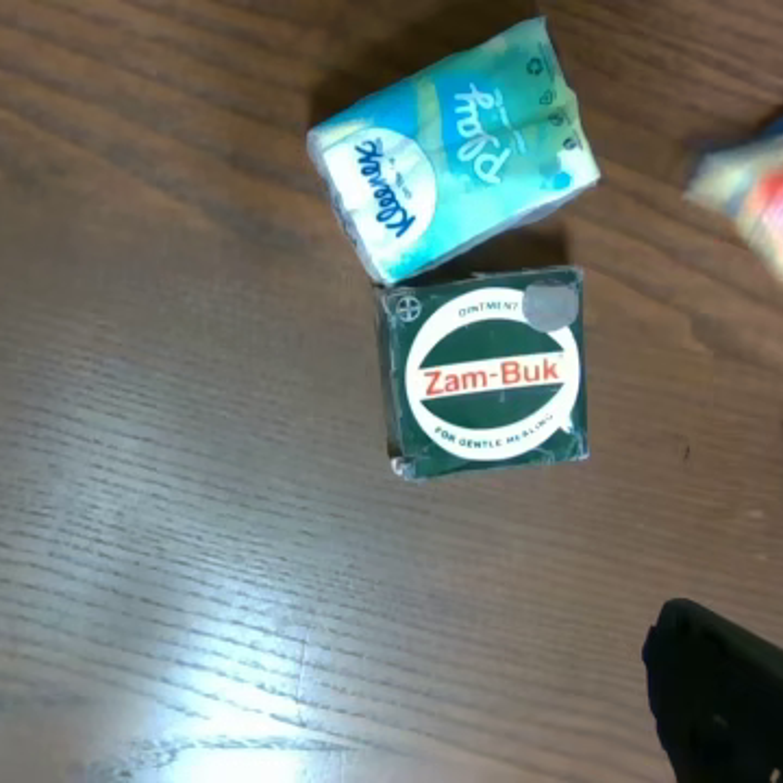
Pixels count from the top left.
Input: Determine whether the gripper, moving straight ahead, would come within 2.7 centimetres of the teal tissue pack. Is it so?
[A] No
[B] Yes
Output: [A] No
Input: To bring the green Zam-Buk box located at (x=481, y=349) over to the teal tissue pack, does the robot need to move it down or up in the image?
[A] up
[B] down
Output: [A] up
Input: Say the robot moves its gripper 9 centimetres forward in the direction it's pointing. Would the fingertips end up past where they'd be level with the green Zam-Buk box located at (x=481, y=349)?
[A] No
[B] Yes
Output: [A] No
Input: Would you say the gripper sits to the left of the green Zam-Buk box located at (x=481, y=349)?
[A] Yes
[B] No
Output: [A] Yes
